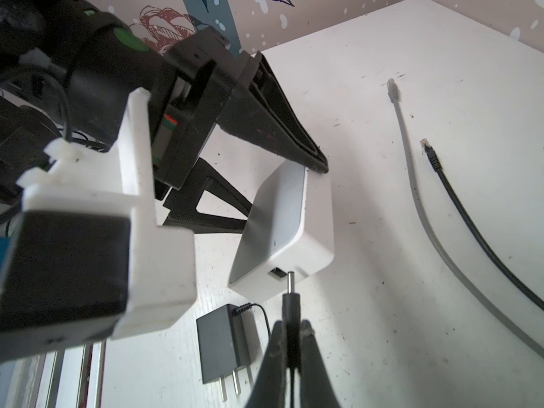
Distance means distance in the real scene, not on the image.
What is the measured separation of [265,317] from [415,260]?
0.529ft

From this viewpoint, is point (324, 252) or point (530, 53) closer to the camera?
point (324, 252)

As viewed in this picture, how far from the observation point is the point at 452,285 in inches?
8.05

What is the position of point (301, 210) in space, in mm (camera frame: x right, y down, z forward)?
(15, 3, 116)

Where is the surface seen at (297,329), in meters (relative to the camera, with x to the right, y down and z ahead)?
(0.011, 0.048, 0.093)

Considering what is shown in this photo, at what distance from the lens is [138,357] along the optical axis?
239 mm

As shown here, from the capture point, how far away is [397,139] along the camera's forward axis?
30.5cm

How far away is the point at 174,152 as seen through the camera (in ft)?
0.400

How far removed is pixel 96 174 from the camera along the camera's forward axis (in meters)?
0.096

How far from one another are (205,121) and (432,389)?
0.244m

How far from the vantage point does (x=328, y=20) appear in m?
0.557

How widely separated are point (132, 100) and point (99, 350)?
26.1 cm

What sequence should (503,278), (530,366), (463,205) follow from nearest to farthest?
(530,366) < (503,278) < (463,205)

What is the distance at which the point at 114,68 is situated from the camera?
114mm

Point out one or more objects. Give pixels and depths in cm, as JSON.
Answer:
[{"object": "tabletop", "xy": [496, 105], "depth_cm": 29.9}, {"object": "charger", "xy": [221, 339], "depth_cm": 20.6}]

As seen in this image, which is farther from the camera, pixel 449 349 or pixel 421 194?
pixel 421 194

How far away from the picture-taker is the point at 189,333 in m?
0.239

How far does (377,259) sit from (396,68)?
0.340 m
